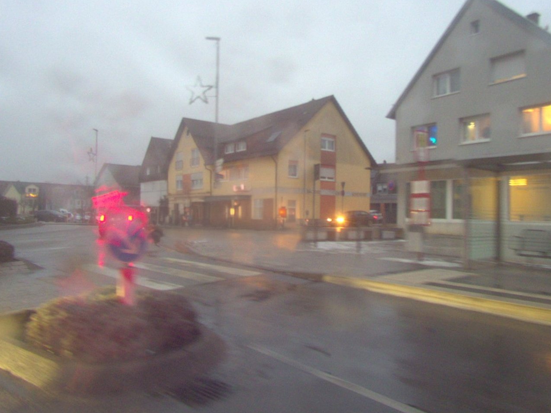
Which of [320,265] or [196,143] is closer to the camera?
[320,265]

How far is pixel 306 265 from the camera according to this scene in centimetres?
977

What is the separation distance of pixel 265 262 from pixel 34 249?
24.6 ft

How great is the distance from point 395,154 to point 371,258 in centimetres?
1944

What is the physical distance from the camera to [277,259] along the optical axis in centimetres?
1085

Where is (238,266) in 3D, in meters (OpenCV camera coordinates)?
(-0.86, 1.34, 10.01)

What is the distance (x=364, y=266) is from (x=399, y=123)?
19250 millimetres

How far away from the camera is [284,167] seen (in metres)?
37.9

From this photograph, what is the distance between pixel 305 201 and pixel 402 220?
549 inches

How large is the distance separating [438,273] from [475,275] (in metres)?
1.05

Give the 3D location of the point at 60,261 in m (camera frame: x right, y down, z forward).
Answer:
(-5.17, 1.29, 10.37)

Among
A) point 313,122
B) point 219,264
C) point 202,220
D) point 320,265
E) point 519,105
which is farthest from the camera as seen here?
point 313,122

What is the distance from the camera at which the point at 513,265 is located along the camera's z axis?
30.8 feet

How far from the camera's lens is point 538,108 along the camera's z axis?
20.5 meters

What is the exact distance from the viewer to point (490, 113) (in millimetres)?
22218

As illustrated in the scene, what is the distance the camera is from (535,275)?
8.29 metres

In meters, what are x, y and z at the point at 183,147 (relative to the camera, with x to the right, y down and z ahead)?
(-11.16, -6.99, 52.40)

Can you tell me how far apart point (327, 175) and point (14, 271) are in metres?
34.1

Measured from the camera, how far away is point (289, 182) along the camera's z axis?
3822cm

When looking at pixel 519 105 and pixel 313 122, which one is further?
pixel 313 122

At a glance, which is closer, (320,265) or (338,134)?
(320,265)

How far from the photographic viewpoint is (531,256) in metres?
9.46

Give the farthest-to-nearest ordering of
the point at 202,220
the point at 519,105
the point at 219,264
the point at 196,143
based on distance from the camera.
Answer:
the point at 196,143 → the point at 202,220 → the point at 519,105 → the point at 219,264
